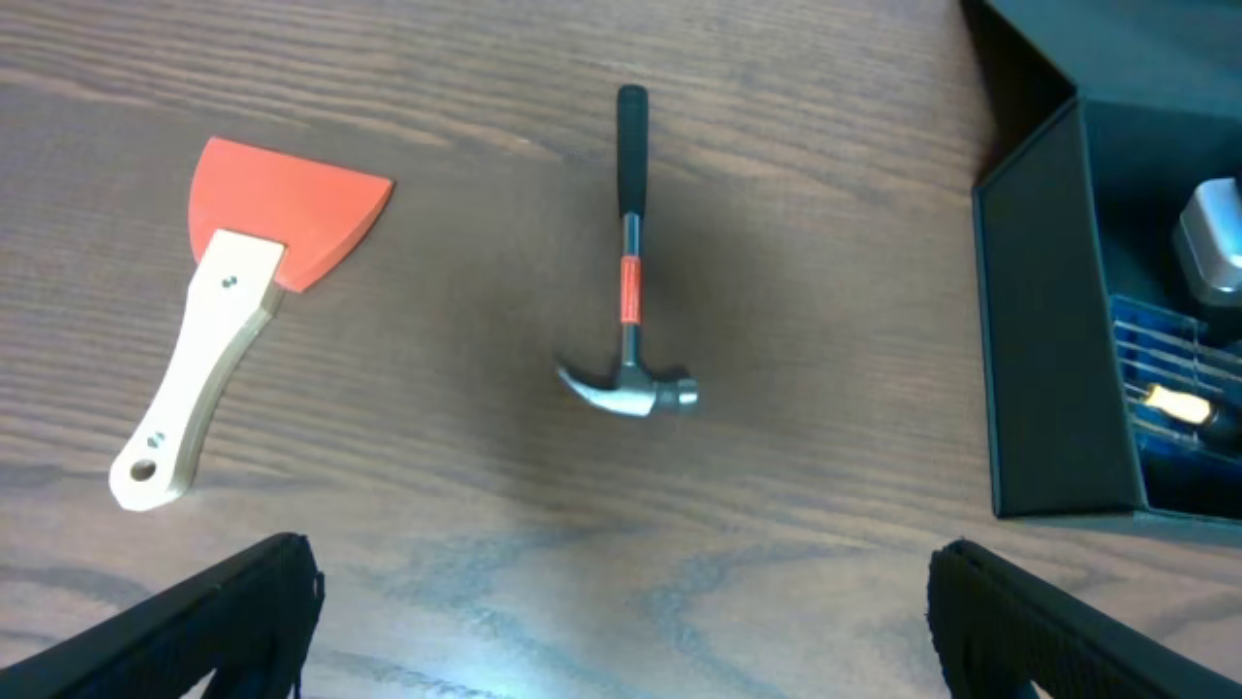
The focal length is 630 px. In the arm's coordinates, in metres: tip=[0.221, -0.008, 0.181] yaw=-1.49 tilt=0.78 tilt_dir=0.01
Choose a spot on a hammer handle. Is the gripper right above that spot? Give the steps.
Hammer handle: pixel (631, 96)
Spot straight below the gripper: (591, 566)
Gap right in the picture ≈ 0.017 m
Gap up in the picture ≈ 0.243 m
Picture right, in the arm's axes = (cos(yaw), sin(yaw)) = (cos(-1.49), sin(-1.49)) = (0.081, -0.997)
Picture up, in the arm's axes = (-sin(yaw), cos(yaw)) = (0.997, 0.081)
Move = gap right × picture right + gap up × picture up = 0.017 × (0.081, -0.997) + 0.243 × (0.997, 0.081) = (0.244, 0.003) m
Goal = tip + move = (0.221, -0.008) + (0.244, 0.003) = (0.465, -0.005) m
Distance to move = √(0.244² + 0.003²) = 0.244 m
Lined up (within 0.02 m)? 0.244 ≥ 0.02, so no
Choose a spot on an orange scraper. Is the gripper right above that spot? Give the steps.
Orange scraper: pixel (282, 206)
Spot straight below the gripper: (591, 566)
Gap right in the picture ≈ -0.156 m
Gap up in the picture ≈ 0.166 m
Picture right, in the arm's axes = (cos(yaw), sin(yaw)) = (cos(-1.49), sin(-1.49)) = (0.081, -0.997)
Picture up, in the arm's axes = (-sin(yaw), cos(yaw)) = (0.997, 0.081)
Move = gap right × picture right + gap up × picture up = -0.156 × (0.081, -0.997) + 0.166 × (0.997, 0.081) = (0.153, 0.169) m
Goal = tip + move = (0.221, -0.008) + (0.153, 0.169) = (0.374, 0.161) m
Distance to move = √(0.153² + 0.169²) = 0.228 m
Lined up (within 0.02 m)? 0.228 ≥ 0.02, so no
